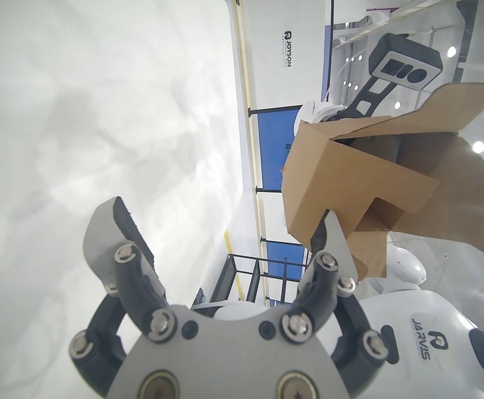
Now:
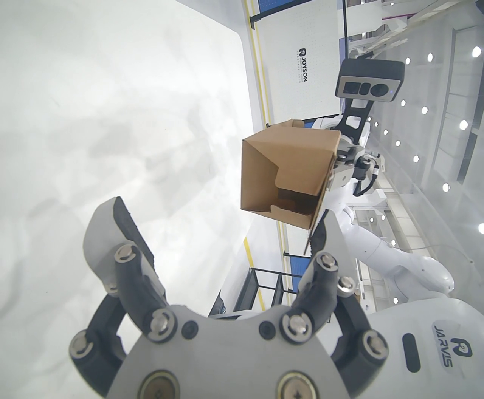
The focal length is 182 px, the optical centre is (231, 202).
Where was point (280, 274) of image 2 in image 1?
[257, 259]
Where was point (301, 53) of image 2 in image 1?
[286, 36]
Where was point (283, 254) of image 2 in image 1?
[260, 239]
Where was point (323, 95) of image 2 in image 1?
[305, 82]
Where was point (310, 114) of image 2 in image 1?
[291, 102]
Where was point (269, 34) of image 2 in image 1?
[254, 13]
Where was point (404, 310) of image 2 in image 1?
[382, 301]
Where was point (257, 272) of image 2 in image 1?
[235, 258]
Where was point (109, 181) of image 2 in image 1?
[65, 165]
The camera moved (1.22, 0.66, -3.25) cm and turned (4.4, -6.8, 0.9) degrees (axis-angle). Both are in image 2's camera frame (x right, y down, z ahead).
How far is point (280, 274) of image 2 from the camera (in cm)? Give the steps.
Match in image 1: (257, 259)
Lens distortion: small
With the camera's turn undone = (257, 259) rotated by (-4.4, 6.8, -0.9) degrees = (282, 276)
Parallax in x = 282 - 280 = 2 px, too small to triangulate
Depth by eye ≈ 216.3 cm
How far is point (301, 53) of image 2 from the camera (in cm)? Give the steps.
Match in image 1: (286, 36)
Lens distortion: too large to triangulate
Depth by eye ≈ 227.4 cm
